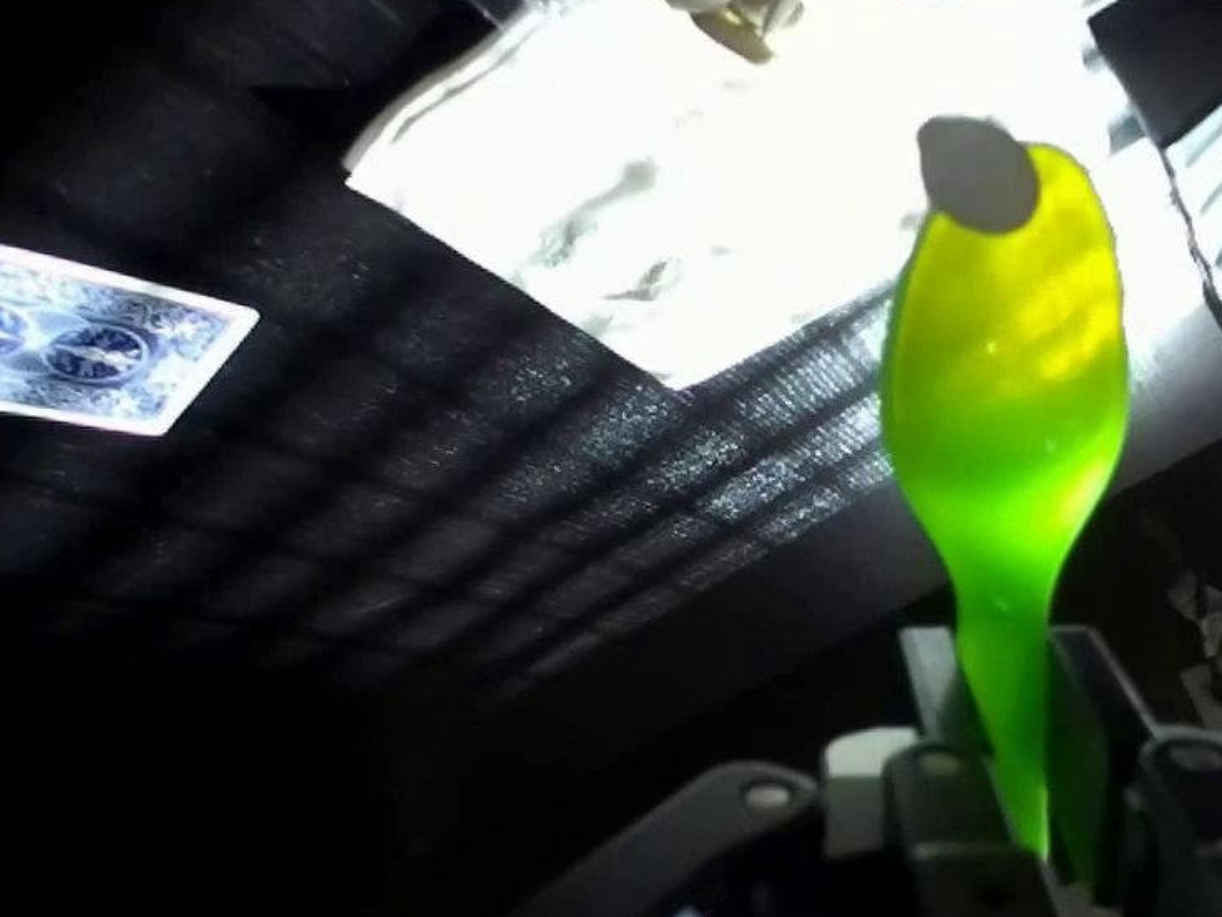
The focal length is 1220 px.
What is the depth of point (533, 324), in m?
0.377
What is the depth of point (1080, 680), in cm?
14.8
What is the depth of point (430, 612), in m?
0.534
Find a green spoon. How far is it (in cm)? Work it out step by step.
Location: (1002, 367)
Edge pixels: (894, 470), (1096, 502)
Apparent span = sqrt((1096 - 894)^2 + (502 - 470)^2) = 205 px
Actual span: about 2.6 cm
Depth = focal length * actual span / apparent span = 1220 * 2.6 / 205 = 15.5 cm
